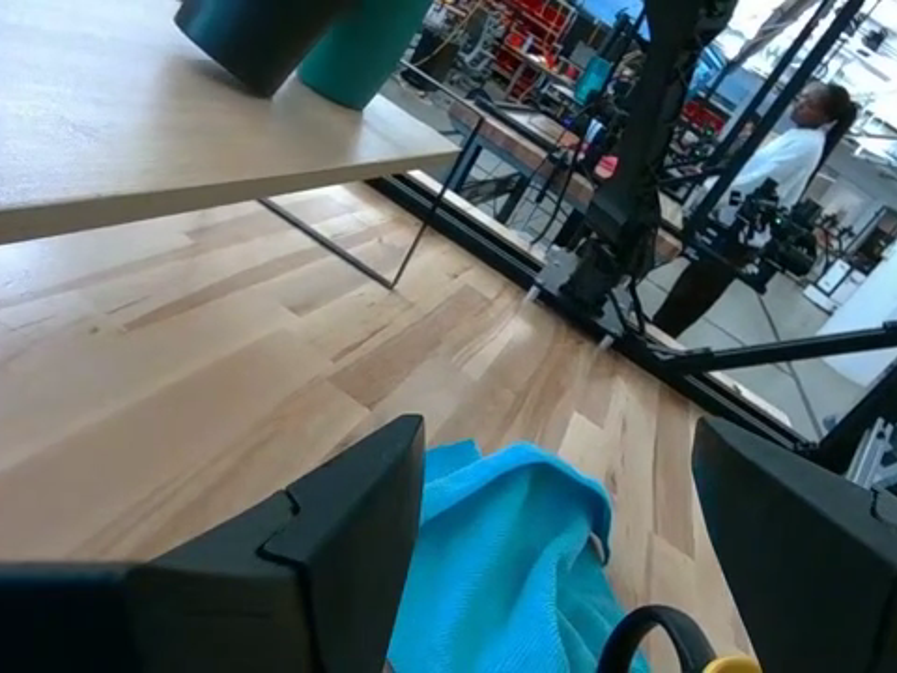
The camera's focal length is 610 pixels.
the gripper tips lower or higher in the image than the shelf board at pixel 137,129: lower
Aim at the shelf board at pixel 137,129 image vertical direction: up
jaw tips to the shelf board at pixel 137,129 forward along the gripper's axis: 15 cm
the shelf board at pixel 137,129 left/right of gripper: left
